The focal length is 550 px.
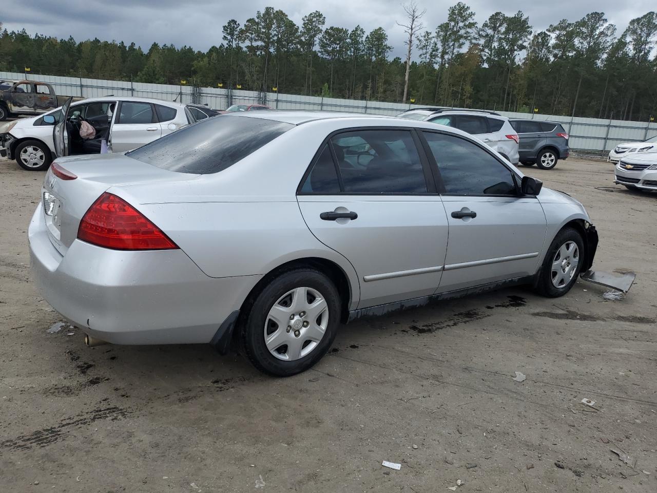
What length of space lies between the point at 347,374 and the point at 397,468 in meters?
0.96

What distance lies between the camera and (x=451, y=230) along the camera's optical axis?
158 inches

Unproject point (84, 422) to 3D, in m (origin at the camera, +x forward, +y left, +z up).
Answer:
(2.82, 1.25, -0.91)

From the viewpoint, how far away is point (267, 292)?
3.10m

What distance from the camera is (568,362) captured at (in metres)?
3.92

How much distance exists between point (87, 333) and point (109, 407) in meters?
0.43

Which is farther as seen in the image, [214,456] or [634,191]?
[634,191]

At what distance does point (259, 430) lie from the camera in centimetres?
287

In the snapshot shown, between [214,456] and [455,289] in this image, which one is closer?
[214,456]

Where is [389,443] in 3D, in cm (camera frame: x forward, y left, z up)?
(282, -31, -101)

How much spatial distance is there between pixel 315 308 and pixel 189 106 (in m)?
12.3

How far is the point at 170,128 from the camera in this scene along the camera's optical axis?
1084 centimetres

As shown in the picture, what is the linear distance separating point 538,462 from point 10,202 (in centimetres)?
806

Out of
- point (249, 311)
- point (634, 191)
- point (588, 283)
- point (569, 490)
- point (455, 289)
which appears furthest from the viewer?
point (634, 191)

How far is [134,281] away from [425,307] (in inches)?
112

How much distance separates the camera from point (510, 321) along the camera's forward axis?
4.65m

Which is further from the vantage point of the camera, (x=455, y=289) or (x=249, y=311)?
(x=455, y=289)

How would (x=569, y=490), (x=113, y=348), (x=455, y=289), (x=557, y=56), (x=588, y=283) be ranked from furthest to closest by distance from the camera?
(x=557, y=56), (x=588, y=283), (x=455, y=289), (x=113, y=348), (x=569, y=490)

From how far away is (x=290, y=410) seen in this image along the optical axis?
307 centimetres

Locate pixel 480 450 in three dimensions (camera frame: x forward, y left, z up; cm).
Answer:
(282, -78, -105)

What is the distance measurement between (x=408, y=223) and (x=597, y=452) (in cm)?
174

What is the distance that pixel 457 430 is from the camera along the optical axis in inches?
117

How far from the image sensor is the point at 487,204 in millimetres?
4348
